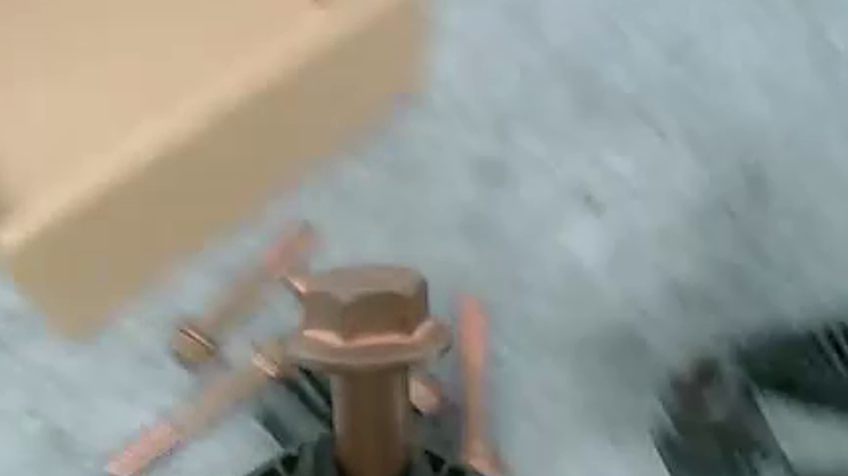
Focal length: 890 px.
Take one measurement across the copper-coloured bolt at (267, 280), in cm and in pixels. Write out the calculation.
Actual span ≈ 7.5 cm
Edge pixels: (178, 360), (317, 236)
Apparent span = √((317 − 178)² + (360 − 236)²) = 186 px
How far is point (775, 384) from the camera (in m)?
0.207
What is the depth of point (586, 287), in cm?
35.6
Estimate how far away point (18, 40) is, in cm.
40.5
